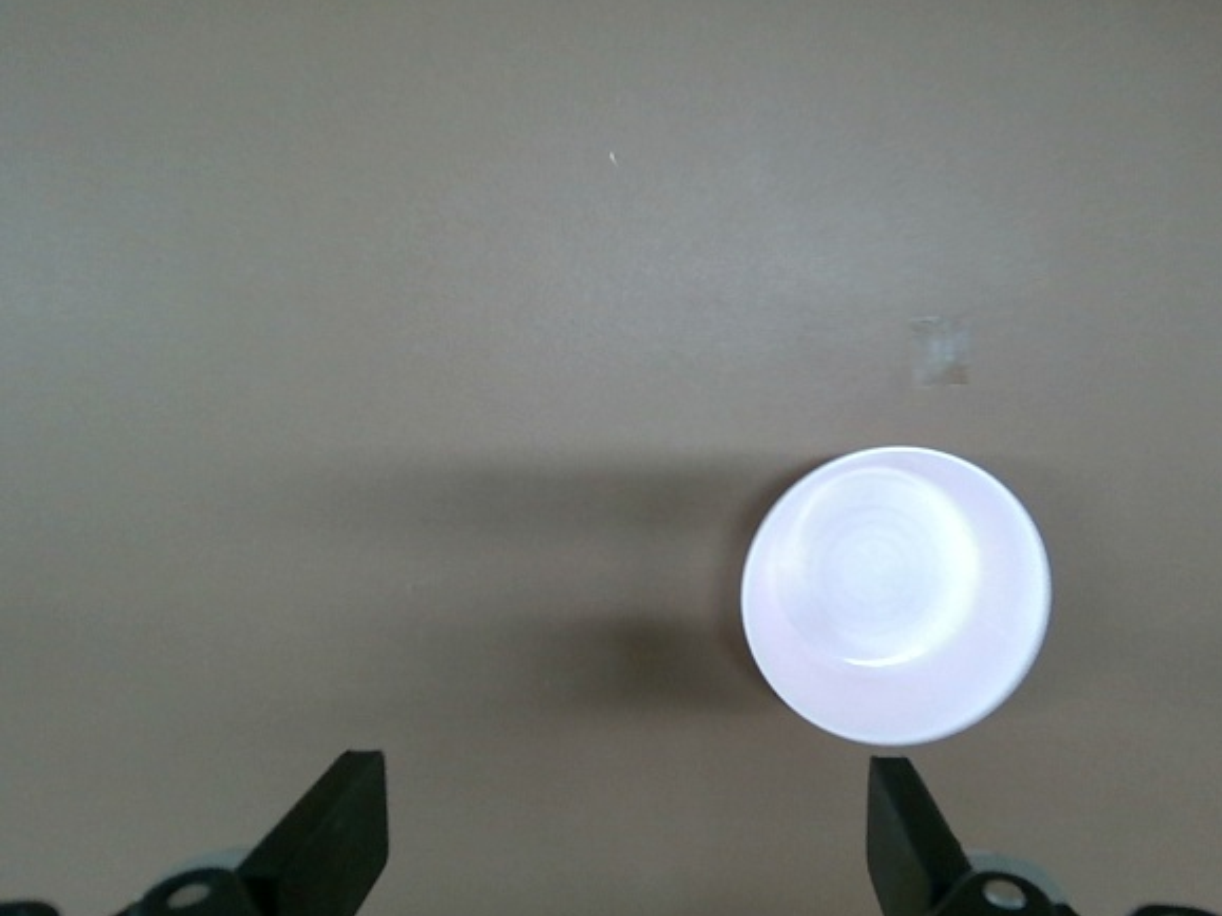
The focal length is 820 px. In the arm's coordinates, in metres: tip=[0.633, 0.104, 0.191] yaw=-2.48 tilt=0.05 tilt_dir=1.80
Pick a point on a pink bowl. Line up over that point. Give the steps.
Pink bowl: at (895, 596)
Going straight down, the gripper lands at: (669, 540)
Offset right in the picture: about 0.100 m
Offset up in the picture: about -0.026 m
Picture right, in the arm's axes = (cos(yaw), sin(yaw)) = (cos(-2.48), sin(-2.48)) = (-0.789, -0.614)
Picture up, in the arm's axes = (-sin(yaw), cos(yaw)) = (0.614, -0.789)
Move = offset right * picture right + offset up * picture up = 0.100 * (-0.789, -0.614) + (-0.026) * (0.614, -0.789) = (-0.095, -0.041) m
Goal = tip + move = (0.633, 0.104) + (-0.095, -0.041) = (0.538, 0.063) m
Distance to move = sqrt((-0.095)^2 + (-0.041)^2) = 0.103 m
Lined up to begin with (within 0.02 m)? 0.103 >= 0.02, so no
